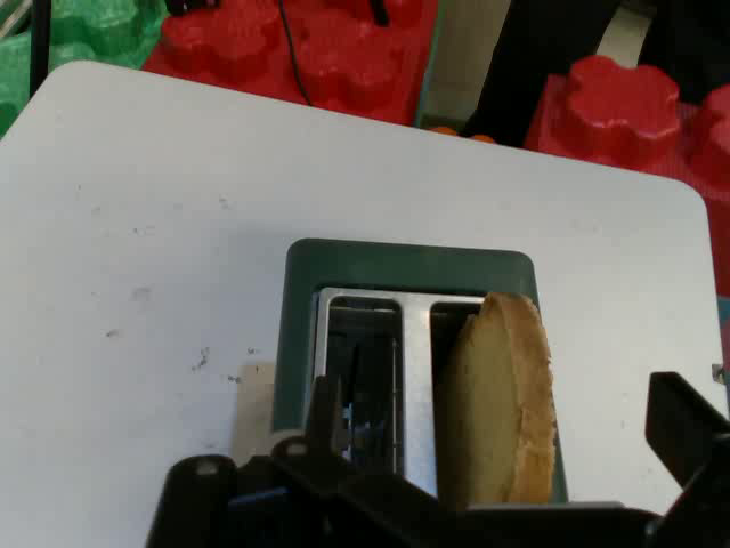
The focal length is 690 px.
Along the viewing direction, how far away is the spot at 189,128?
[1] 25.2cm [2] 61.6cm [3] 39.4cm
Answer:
[2] 61.6cm
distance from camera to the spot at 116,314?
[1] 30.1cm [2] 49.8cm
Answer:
[2] 49.8cm
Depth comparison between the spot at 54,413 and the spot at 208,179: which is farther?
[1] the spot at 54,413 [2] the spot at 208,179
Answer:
[2] the spot at 208,179
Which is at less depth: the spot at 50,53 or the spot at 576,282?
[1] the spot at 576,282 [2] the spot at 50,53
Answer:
[1] the spot at 576,282
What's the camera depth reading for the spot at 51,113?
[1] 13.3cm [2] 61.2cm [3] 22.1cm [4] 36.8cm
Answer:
[2] 61.2cm
